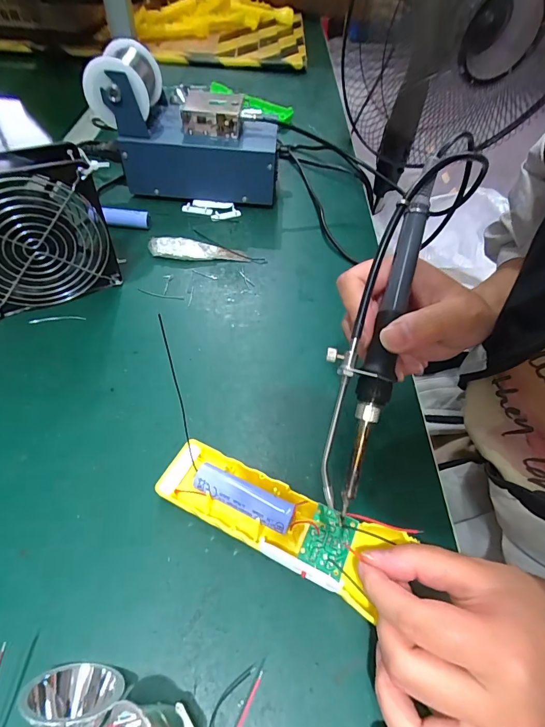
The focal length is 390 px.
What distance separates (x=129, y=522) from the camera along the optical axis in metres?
0.254

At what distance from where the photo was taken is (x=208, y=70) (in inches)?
30.65

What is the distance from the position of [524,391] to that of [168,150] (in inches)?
16.69

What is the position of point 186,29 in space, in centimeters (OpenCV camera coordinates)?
(-19.0, -73.9, 86.1)

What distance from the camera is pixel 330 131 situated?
66.3 centimetres

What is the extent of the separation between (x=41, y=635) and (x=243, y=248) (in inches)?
14.59

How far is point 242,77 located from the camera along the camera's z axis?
0.824 m

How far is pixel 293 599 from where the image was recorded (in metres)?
0.233

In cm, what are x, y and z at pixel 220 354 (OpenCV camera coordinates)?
(-4.6, -0.8, 34.6)

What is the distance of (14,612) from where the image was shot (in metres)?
0.217

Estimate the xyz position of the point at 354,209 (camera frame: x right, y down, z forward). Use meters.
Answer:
(0.106, -0.198, 0.501)

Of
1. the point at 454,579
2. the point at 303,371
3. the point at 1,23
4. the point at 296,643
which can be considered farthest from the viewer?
the point at 1,23

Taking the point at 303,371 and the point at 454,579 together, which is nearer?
the point at 454,579

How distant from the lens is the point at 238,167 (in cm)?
44.9

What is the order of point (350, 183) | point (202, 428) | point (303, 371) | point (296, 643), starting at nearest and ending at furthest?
point (296, 643)
point (202, 428)
point (303, 371)
point (350, 183)

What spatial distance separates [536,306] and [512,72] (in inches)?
20.26

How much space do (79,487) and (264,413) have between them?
0.462 feet

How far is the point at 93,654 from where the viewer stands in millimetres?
209

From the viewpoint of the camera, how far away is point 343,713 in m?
0.202

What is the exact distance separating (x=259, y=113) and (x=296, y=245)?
167 mm

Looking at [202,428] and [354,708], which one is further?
[202,428]

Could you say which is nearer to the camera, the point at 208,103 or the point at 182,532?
the point at 182,532

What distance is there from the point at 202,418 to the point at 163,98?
0.406 metres
